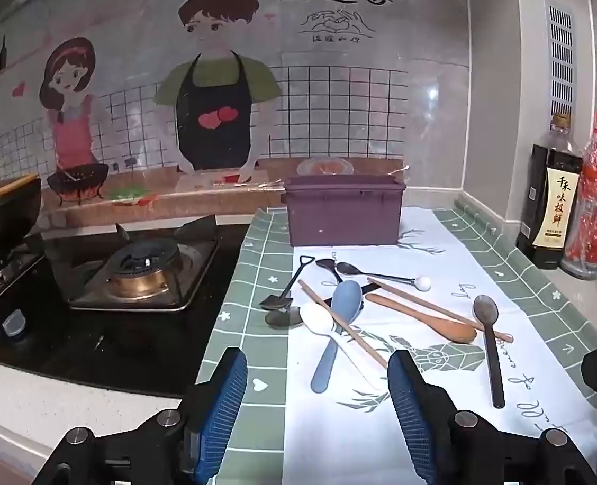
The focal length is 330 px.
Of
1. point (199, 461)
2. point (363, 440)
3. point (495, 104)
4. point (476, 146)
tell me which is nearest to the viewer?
point (199, 461)

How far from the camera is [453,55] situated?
55.7 centimetres

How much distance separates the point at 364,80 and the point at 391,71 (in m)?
0.06

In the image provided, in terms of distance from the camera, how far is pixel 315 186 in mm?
496

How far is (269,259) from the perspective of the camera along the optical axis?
495 millimetres

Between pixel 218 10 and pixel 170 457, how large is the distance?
2.383ft

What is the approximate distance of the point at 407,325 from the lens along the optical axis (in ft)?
1.14

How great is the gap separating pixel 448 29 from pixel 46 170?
102.7 cm

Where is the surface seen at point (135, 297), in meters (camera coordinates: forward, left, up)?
(0.397, 0.222, -0.070)

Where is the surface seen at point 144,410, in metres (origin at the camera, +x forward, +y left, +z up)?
(0.243, 0.142, -0.148)

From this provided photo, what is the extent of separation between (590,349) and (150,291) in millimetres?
573

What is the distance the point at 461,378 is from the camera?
26.4 centimetres

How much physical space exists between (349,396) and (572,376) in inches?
9.83

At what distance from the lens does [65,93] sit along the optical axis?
23.25 inches

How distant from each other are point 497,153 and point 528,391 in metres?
0.45

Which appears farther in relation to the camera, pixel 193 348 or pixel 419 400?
pixel 193 348

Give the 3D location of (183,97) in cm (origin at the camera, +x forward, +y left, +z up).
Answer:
(61.4, 24.4, 31.2)

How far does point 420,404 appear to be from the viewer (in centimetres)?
7.9

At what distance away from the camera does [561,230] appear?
412mm

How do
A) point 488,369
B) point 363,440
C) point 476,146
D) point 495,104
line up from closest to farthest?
point 363,440
point 488,369
point 495,104
point 476,146

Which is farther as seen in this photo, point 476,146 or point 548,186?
point 476,146

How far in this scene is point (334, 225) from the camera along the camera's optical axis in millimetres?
526

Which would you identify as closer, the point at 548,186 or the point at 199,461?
the point at 199,461
